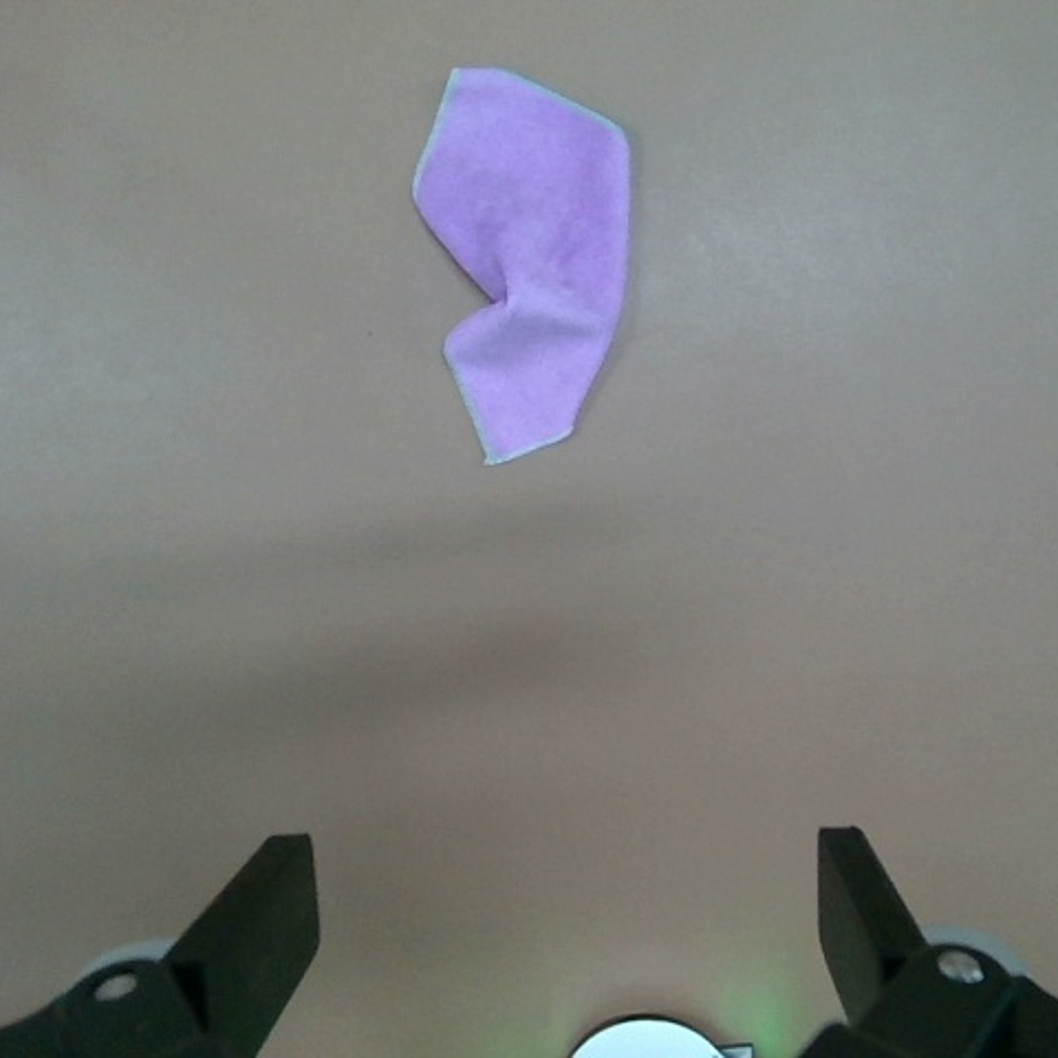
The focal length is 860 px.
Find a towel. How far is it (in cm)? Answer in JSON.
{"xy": [527, 254], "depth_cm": 58.4}
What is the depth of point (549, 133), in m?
0.572
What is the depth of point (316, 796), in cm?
66.6
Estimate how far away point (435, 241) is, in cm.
58.8
